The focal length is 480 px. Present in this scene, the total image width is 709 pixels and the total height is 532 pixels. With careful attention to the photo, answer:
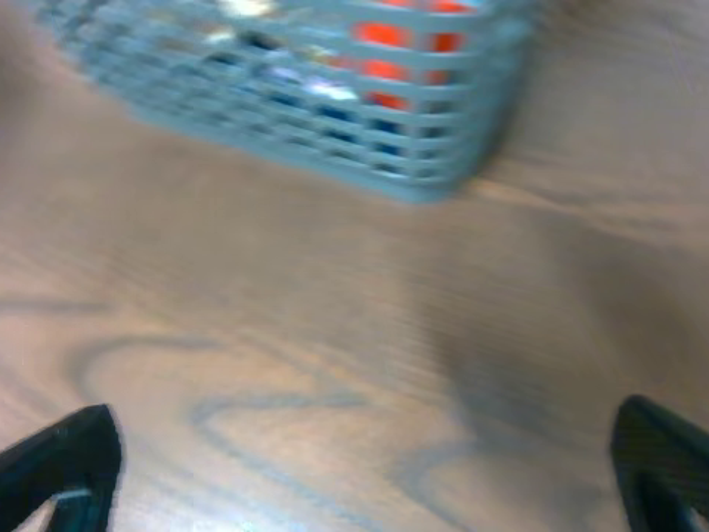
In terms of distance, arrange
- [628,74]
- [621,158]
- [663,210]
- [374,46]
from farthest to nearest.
[628,74] > [621,158] > [663,210] > [374,46]

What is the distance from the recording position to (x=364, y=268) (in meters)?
0.356

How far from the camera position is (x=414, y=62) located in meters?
0.232

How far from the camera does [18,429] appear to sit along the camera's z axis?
32.3cm

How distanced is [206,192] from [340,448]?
0.231 m

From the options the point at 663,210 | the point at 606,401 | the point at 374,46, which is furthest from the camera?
the point at 663,210

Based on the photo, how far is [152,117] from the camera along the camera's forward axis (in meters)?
0.423

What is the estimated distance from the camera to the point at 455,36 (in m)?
0.216

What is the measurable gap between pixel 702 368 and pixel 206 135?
0.412 m

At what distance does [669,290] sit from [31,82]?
59.7cm

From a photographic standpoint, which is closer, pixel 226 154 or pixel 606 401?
pixel 606 401

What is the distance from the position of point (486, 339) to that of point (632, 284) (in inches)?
4.52

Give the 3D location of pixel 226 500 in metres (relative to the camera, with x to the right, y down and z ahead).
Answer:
(-0.076, 0.141, 0.292)

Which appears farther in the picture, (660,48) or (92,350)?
(660,48)

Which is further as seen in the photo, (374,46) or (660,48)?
(660,48)

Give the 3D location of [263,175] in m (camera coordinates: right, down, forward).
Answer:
(-0.075, -0.076, 0.403)

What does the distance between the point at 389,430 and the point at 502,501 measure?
7.8 cm

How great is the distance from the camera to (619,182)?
372 mm

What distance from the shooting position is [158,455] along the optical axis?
0.307 m

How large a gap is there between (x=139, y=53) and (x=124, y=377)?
0.219m

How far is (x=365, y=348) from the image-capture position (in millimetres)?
328

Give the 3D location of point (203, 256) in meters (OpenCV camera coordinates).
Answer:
(-0.115, -0.007, 0.372)

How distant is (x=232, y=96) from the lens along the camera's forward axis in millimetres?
330
